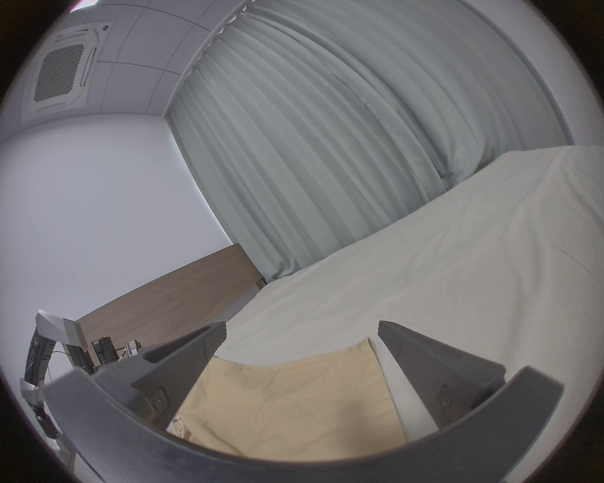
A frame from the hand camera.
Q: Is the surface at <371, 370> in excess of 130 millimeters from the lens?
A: Yes
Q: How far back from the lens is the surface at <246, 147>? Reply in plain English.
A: 1114 millimeters from the camera.
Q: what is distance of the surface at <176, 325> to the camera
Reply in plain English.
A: I'd estimate 757 millimeters.
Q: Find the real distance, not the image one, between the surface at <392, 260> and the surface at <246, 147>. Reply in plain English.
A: Roughly 1235 millimeters in a straight line.
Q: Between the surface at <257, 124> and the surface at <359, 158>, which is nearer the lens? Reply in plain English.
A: The surface at <359, 158>, it seems.
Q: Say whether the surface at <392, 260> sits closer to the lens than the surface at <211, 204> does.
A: Yes
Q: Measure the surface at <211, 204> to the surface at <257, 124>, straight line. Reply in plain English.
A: Roughly 829 millimeters.
